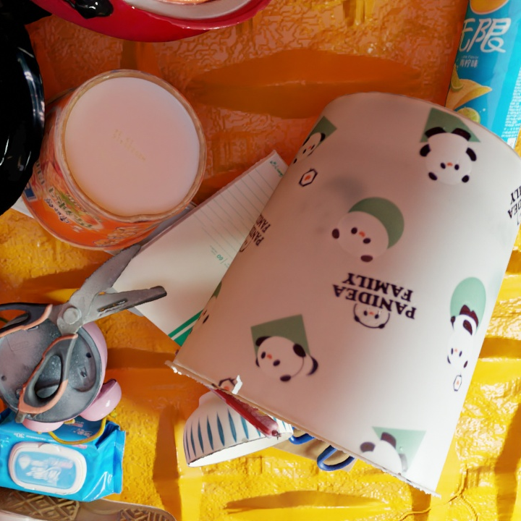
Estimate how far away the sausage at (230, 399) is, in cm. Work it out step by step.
Opposite edges: (170, 362), (279, 434)
Actual size across the view: about 13.1 cm
Size in the image = sqrt((279 - 170)^2 + (434 - 362)^2) = 131 px
Focal length: about 660 px
Distance from the camera = focal length * actual size / size in the image = 660 * 13.1 / 131 = 66.0 cm
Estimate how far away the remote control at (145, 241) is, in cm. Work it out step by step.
Opposite edges: (190, 202), (136, 315)
Actual size across the view: about 12.6 cm
Size in the image = sqrt((190 - 136)^2 + (315 - 202)^2) = 125 px
Distance from the camera = focal length * actual size / size in the image = 660 * 12.6 / 125 = 66.5 cm
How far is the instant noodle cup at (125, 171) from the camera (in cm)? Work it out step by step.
Opposite edges: (35, 164), (206, 164)
Actual size across the view: about 14.3 cm
Size in the image = 206 - 35 = 171 px
Distance from the camera = focal length * actual size / size in the image = 660 * 14.3 / 171 = 55.2 cm
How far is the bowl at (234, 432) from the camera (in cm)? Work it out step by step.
Opposite edges: (184, 457), (292, 428)
Actual size across the view: about 11.9 cm
Size in the image = sqrt((292 - 184)^2 + (457 - 428)^2) = 112 px
Distance from the camera = focal length * actual size / size in the image = 660 * 11.9 / 112 = 70.1 cm
